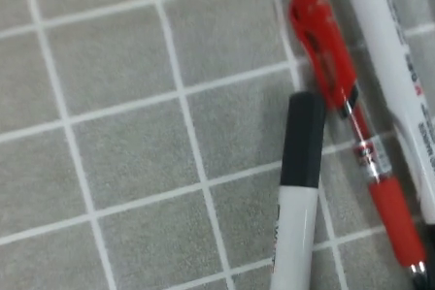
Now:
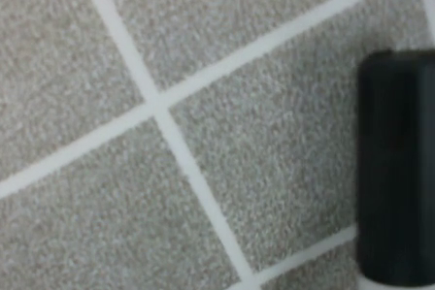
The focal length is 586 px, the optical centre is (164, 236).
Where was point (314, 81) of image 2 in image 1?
[245, 100]
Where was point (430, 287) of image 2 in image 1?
[281, 190]
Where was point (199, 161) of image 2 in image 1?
[192, 121]
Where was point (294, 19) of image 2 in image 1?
[241, 73]
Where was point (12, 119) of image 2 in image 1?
[120, 83]
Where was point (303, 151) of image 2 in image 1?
[237, 128]
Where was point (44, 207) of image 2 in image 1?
[122, 124]
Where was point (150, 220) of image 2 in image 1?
[166, 142]
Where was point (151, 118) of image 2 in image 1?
[177, 98]
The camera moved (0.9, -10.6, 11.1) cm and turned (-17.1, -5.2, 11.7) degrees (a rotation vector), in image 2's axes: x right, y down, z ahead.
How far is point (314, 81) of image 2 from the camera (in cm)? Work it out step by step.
Same point in image 1: (245, 100)
Lens distortion: small
Without the rotation = (245, 100) rotated by (17.1, 5.2, -11.7) degrees = (261, -130)
Disparity in y = -130 - 81 = -211 px
Pixels from centre = -130 - 236 = -366 px
Depth = (focal length × move down - pixels from centre × move ahead) / disparity = (586 × (-10.6) - (-366) × 11.1) / (-211) = (-6211.6 - (-4062.6)) / (-211) = -2149 / (-211) = 10.2 cm
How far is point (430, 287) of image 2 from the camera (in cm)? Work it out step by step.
Same point in image 1: (281, 190)
Lens distortion: small
Without the rotation = (281, 190) rotated by (17.1, 5.2, -11.7) degrees = (317, -30)
Disparity in y = -30 - 287 = -317 px
Pixels from centre = -30 - 236 = -266 px
Depth = (focal length × move down - pixels from centre × move ahead) / disparity = (586 × (-10.6) - (-266) × 11.1) / (-317) = (-6211.6 - (-2952.6)) / (-317) = -3259 / (-317) = 10.3 cm
